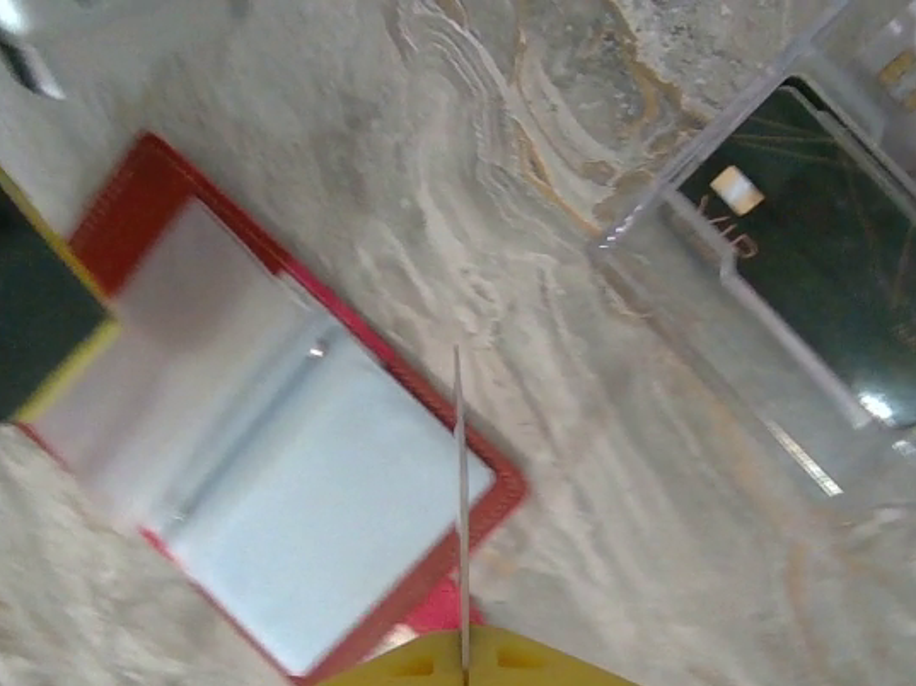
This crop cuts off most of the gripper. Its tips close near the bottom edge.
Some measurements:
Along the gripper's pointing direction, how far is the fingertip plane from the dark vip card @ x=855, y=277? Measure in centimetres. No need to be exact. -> About 8 cm
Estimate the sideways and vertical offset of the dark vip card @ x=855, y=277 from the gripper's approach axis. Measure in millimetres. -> Right: 89 mm, up: 36 mm
